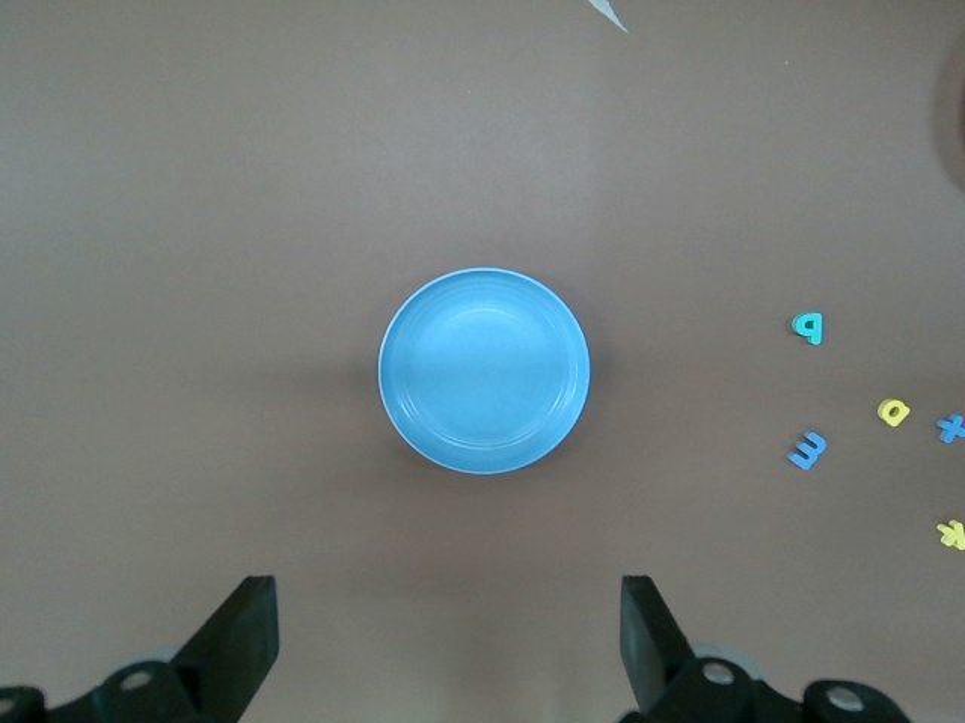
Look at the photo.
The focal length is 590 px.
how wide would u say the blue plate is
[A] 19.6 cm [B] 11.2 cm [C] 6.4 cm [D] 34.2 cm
A
